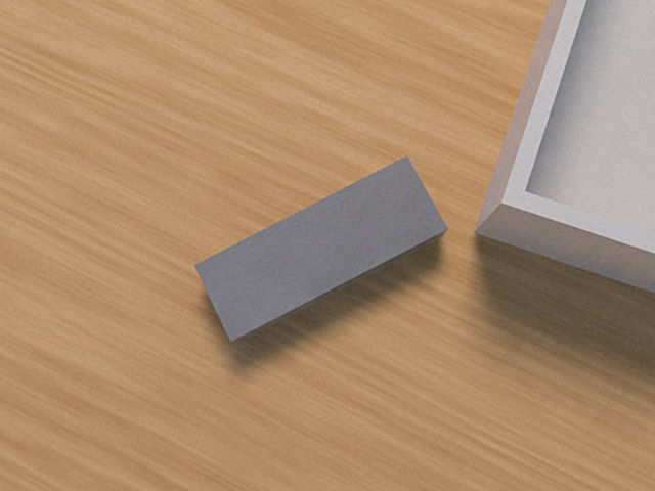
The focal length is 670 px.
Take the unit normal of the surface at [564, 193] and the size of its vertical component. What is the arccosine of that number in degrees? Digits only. 0
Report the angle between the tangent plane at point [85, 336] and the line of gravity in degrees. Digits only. 90
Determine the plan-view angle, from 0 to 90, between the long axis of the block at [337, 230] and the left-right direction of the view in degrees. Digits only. 27
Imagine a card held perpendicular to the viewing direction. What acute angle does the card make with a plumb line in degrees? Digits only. 80
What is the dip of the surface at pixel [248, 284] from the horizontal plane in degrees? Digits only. 0
